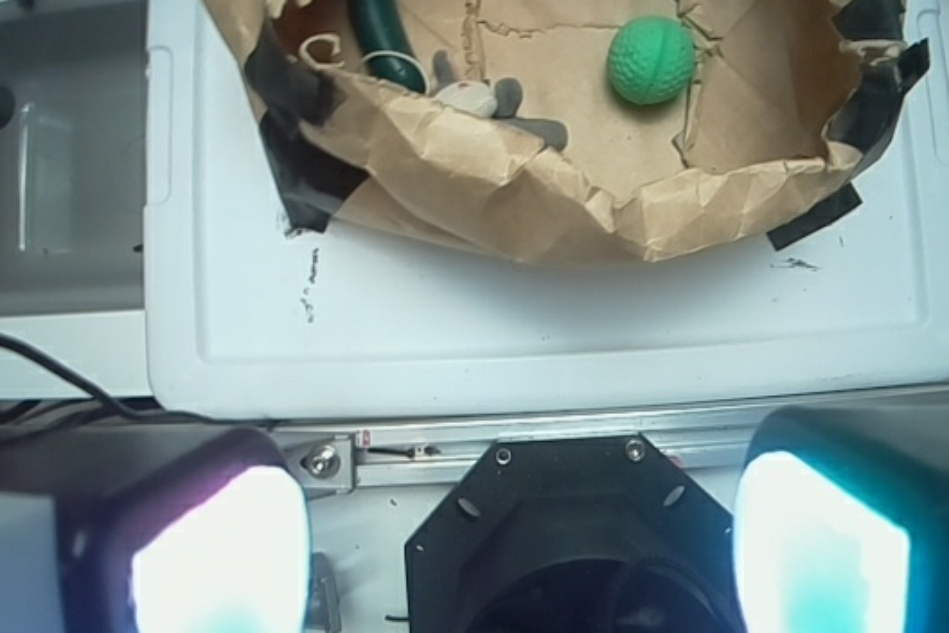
Query: how far is it the white lid seen at x=547, y=326 to the paper-lined basin seen at x=495, y=198
In millimeters, please. Reply in plain English.
Result: Straight-line distance, the white lid seen at x=547, y=326 to the paper-lined basin seen at x=495, y=198: 119 mm.
Query: Judging by the image, how wide do you think the green ball seen at x=653, y=58 is? In millimeters, please. Answer in a sentence.
Result: For the green ball seen at x=653, y=58, the width is 40 mm.
Query: need distance the dark green cucumber-shaped toy seen at x=381, y=18 to the grey plush mouse seen at x=477, y=94
In millimeters, please. Answer in a sentence.
Result: As the crow flies, the dark green cucumber-shaped toy seen at x=381, y=18 to the grey plush mouse seen at x=477, y=94 is 73 mm.
Query: Quick one: depth of the paper-lined basin seen at x=495, y=198? In millimeters, please. Answer in a sentence.
Result: Measured from the camera, the paper-lined basin seen at x=495, y=198 is 188 mm away.
Query: Need depth of the grey plush mouse seen at x=477, y=94 from the camera. In millimeters, please. Answer in a sentence.
Result: From the look of it, the grey plush mouse seen at x=477, y=94 is 265 mm from the camera.
